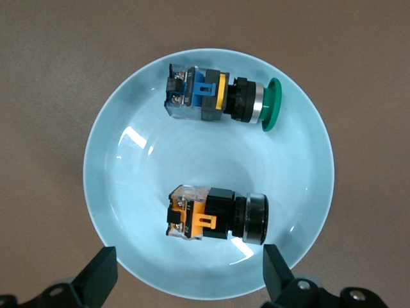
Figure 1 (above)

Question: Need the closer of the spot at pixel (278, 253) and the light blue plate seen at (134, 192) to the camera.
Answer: The spot at pixel (278, 253) is nearer.

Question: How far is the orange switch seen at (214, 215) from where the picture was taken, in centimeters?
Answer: Roughly 16.3 centimetres from the viewpoint.

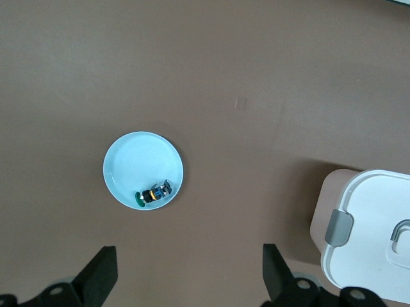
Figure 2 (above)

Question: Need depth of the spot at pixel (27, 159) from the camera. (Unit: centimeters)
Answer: I'd estimate 59.0 centimetres.

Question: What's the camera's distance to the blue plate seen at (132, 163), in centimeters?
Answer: The blue plate seen at (132, 163) sits about 58.4 centimetres away.

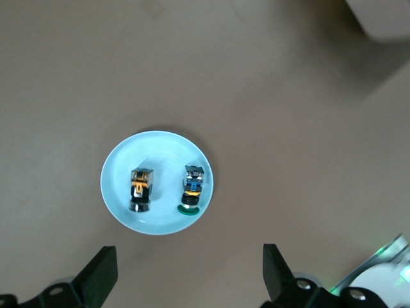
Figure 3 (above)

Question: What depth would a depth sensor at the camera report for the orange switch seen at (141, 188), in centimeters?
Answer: 39.2 centimetres.

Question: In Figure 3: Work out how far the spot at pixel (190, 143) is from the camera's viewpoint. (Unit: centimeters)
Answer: That's 40.1 centimetres.

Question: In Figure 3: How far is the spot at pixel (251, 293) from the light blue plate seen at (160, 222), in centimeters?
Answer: approx 25.3 centimetres

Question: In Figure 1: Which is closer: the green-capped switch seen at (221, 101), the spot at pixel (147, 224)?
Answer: The green-capped switch seen at (221, 101).

